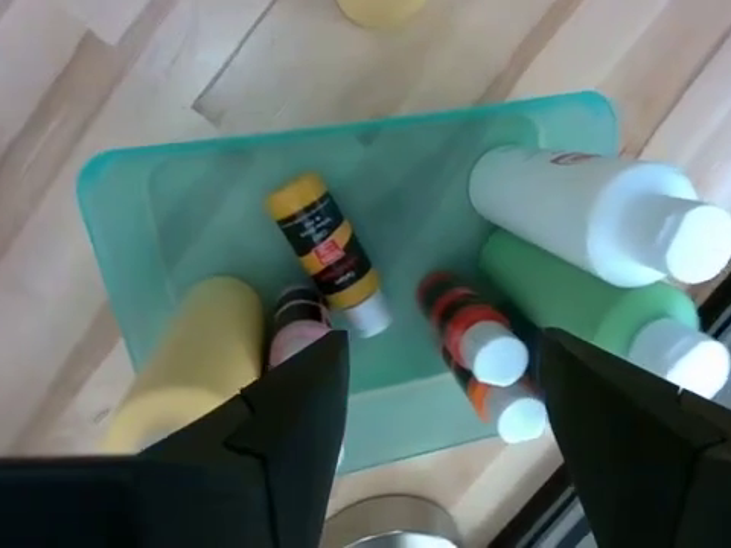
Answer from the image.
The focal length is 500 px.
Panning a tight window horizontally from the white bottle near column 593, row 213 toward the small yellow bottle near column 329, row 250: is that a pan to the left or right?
left
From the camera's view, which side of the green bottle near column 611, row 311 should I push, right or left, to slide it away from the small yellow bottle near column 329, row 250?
left
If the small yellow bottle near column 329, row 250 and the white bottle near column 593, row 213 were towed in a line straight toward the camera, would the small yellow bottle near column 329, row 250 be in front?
no
